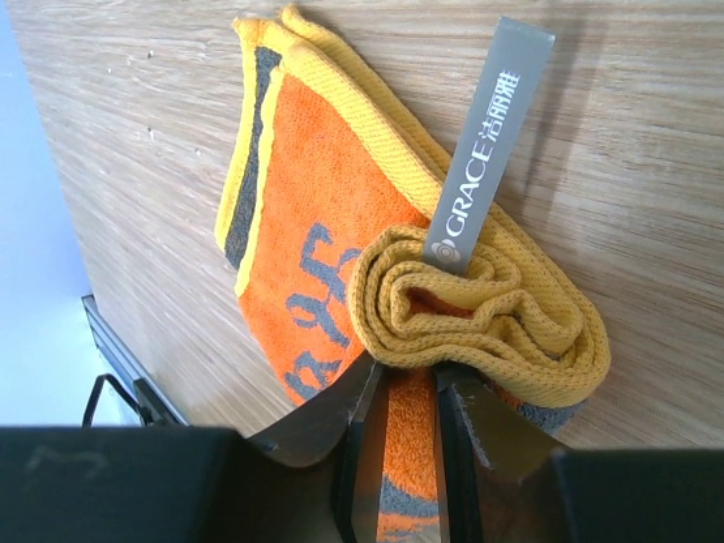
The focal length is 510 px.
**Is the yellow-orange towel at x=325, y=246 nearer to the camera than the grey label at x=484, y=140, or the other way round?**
I'd say the grey label.

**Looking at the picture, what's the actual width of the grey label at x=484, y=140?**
1.1 centimetres, roughly.

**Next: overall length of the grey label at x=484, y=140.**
Roughly 5.5 centimetres at its longest.

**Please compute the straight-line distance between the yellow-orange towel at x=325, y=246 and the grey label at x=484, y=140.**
~8.0 centimetres

